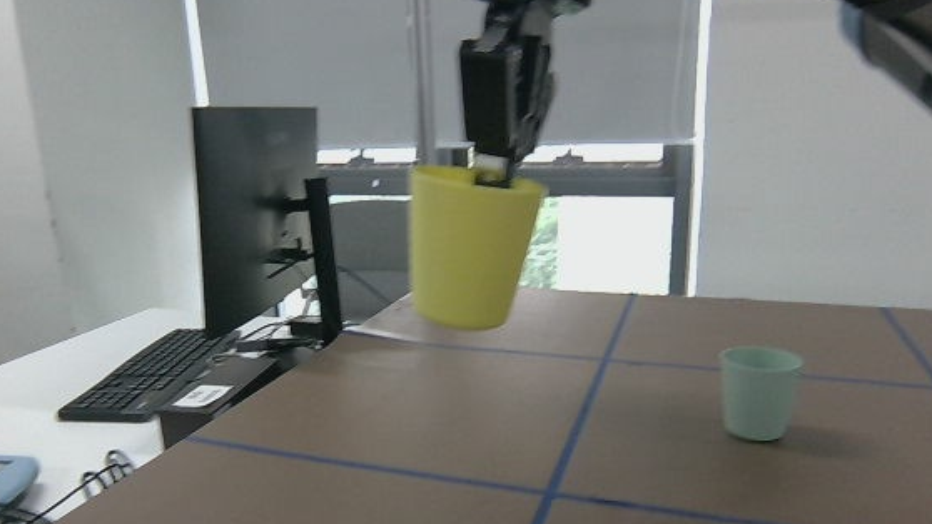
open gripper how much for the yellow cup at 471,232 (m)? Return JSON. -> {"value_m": 0.066}
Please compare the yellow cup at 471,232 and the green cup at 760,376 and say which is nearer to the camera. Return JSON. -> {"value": "yellow cup"}
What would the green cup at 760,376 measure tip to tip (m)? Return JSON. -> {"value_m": 0.103}
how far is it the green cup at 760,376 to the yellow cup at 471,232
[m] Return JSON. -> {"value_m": 0.465}
